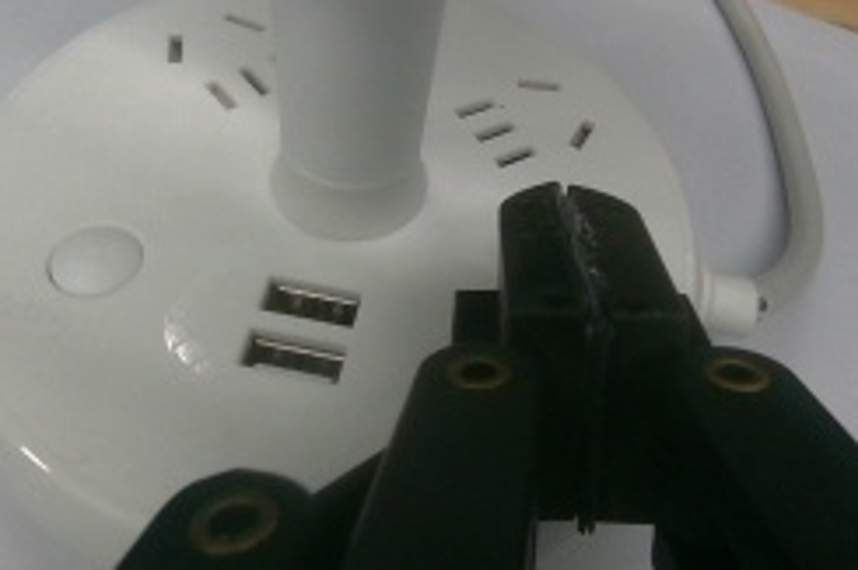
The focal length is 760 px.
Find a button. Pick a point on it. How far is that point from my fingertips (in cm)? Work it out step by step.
Where the fingertips would meet: pixel (545, 260), depth ≈ 11.2 cm
Button: pixel (92, 264), depth ≈ 10.4 cm
Forward = object depth - fingertip depth = 10.4 - 11.2 = -0.8 cm
Right of the fingertips ≈ -6.3 cm
Down from the fingertips ≈ 0.0 cm
Distance = √(forward² + right² + down²) = √((-0.8)² + (-6.3)² + 0.0²) = 6.4 cm
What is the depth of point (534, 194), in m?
0.119
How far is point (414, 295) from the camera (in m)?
0.109
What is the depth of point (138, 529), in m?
0.086
